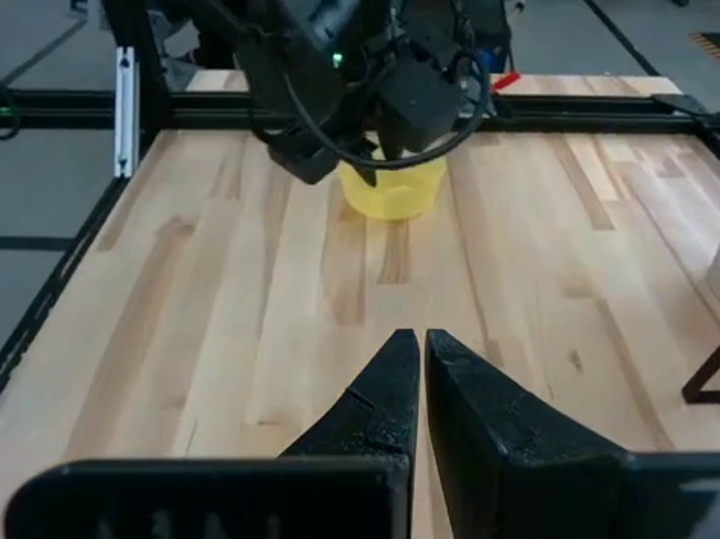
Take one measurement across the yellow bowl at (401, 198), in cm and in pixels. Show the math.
True size ≈ 10.1 cm
Edges: (344, 192), (438, 187)
Size in pixels = sqrt((438 - 344)^2 + (192 - 187)^2) = 94 px
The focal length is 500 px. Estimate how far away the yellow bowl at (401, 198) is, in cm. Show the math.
Depth = focal length * true size / size in pixels = 500 * 10.1 / 94 = 53.7 cm
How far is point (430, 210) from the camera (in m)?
0.54
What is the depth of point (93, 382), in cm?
37.8
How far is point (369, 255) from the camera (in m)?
0.49
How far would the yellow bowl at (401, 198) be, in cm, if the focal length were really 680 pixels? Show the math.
Depth = focal length * true size / size in pixels = 680 * 10.1 / 94 = 73.1 cm
